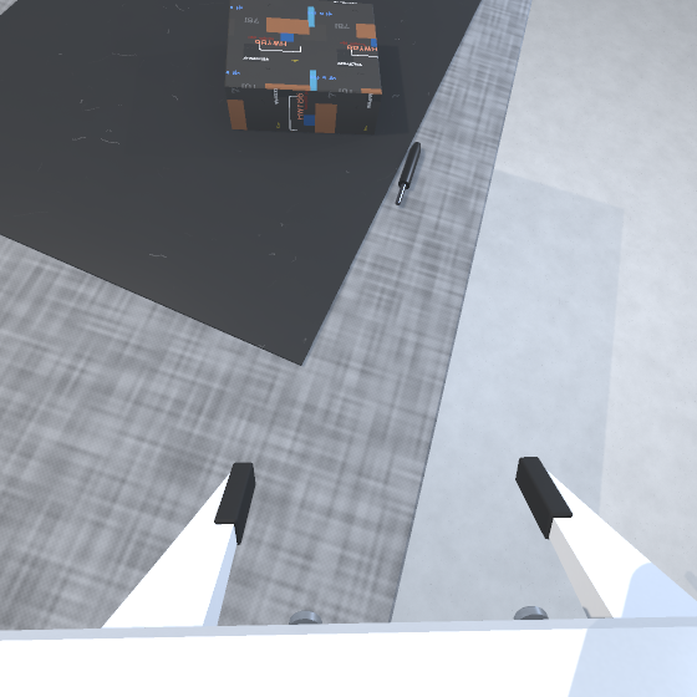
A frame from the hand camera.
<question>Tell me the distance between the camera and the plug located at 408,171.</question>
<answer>approximately 32.6 cm</answer>
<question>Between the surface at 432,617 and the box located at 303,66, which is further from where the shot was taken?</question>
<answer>the surface at 432,617</answer>
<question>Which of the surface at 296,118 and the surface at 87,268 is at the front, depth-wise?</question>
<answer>the surface at 87,268</answer>
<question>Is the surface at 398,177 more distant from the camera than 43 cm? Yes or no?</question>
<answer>no</answer>
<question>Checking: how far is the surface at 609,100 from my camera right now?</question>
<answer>approximately 154.8 cm</answer>
